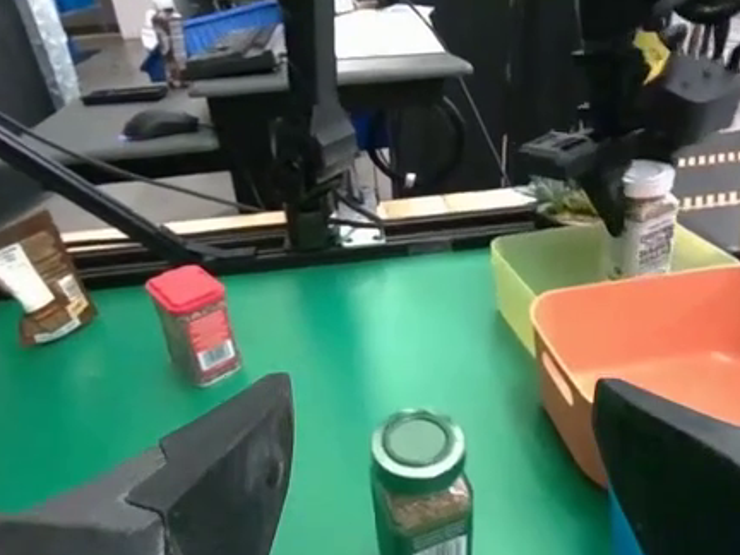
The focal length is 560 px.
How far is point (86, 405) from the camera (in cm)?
46.1
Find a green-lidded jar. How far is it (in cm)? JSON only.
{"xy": [417, 473], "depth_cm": 24.6}
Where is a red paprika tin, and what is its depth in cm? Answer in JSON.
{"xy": [185, 290], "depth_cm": 44.9}
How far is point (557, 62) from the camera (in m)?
2.152
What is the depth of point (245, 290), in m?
0.615
